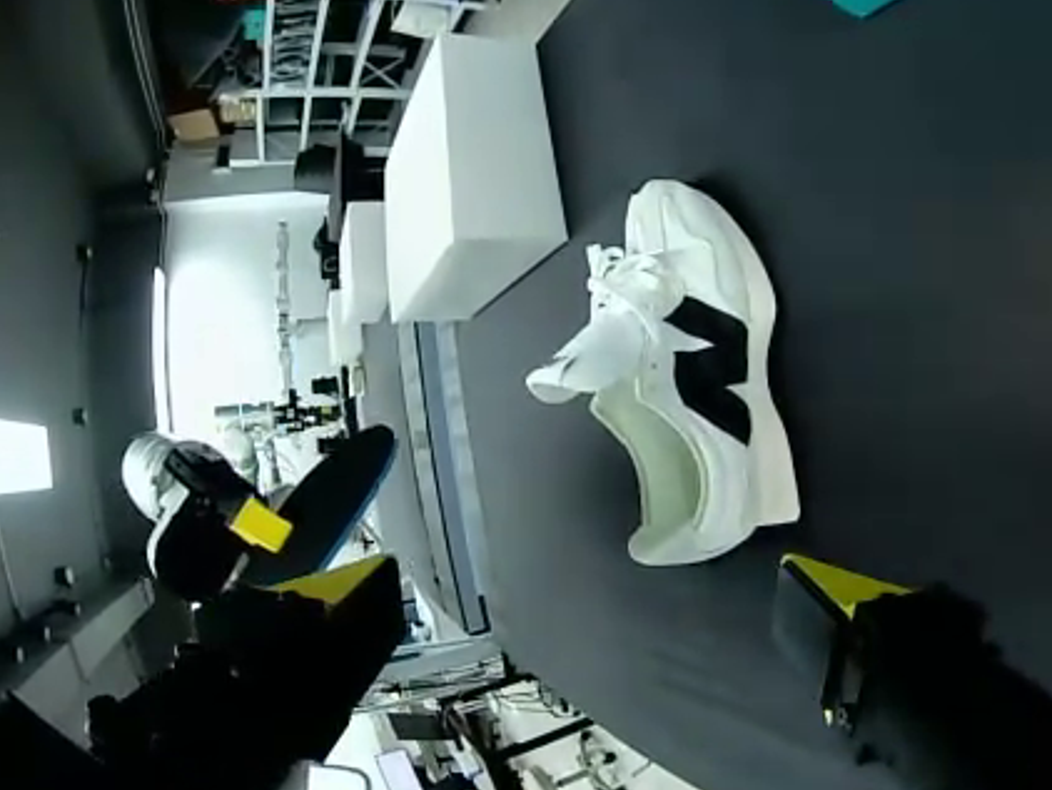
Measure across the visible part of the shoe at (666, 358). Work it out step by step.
Actual span ≈ 23.8 cm
Edge pixels: (598, 247), (766, 521)
Span in the image = sqrt((766 - 598)^2 + (521 - 247)^2) = 321 px
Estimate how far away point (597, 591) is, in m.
0.625
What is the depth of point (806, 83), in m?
0.306
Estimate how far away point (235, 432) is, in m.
1.416
